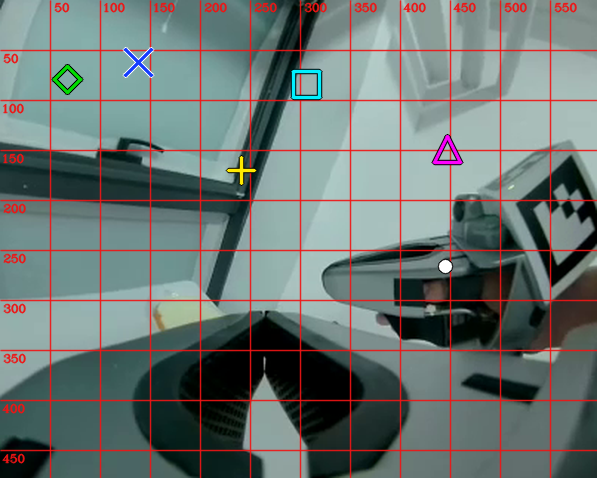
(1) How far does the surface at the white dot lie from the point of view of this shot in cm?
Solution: 12.1 cm.
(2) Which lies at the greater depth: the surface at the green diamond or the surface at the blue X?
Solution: The surface at the blue X.
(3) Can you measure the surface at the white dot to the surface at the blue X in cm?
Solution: 67.7 cm.
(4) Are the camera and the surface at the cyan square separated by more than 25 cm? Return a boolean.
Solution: True
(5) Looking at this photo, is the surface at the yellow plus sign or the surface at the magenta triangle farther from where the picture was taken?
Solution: The surface at the magenta triangle.
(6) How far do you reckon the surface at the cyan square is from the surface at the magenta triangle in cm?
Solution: 108.9 cm.
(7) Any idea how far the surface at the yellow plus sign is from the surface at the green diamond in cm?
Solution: 57.0 cm.
